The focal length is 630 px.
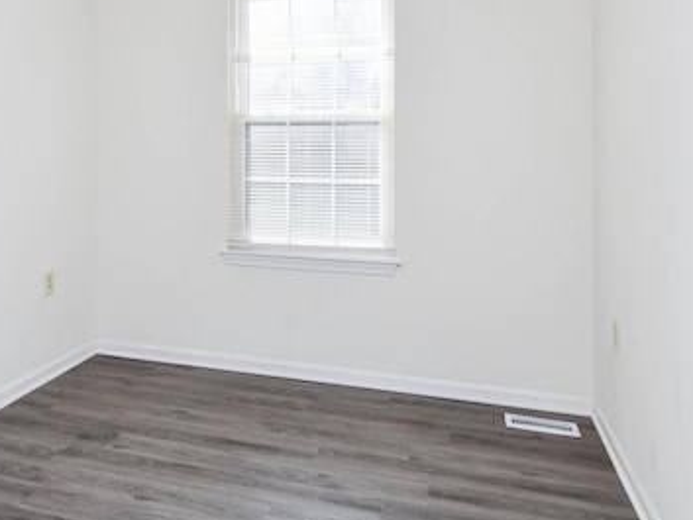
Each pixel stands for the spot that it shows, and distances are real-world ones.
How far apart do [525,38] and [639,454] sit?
1899mm

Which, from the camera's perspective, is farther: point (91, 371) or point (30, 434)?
point (91, 371)

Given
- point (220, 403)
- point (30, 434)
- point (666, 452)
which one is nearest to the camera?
point (666, 452)

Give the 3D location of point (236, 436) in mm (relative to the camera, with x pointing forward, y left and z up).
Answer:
(2722, 494, -780)

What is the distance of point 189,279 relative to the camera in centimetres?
355

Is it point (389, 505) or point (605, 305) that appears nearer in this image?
point (389, 505)

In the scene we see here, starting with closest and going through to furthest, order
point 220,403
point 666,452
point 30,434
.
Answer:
1. point 666,452
2. point 30,434
3. point 220,403

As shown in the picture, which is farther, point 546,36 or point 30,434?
point 546,36

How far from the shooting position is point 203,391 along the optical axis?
3217 mm

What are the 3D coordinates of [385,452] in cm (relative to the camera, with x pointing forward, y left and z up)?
(267, -15, -80)

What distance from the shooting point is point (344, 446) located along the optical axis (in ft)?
8.87

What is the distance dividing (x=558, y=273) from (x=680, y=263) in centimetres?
132

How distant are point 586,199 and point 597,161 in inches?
7.7

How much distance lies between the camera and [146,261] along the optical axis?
359 centimetres

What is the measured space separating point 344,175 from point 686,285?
1.85 meters

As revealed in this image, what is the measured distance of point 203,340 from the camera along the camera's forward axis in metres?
3.58

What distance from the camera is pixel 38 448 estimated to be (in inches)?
97.3

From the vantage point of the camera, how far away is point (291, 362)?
3.49 metres

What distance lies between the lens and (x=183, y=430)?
8.98 ft

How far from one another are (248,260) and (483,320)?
4.20ft

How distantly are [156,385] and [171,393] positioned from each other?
0.15 meters

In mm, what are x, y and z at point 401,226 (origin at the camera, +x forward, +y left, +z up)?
(3303, -263, 171)

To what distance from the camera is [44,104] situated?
3099 mm
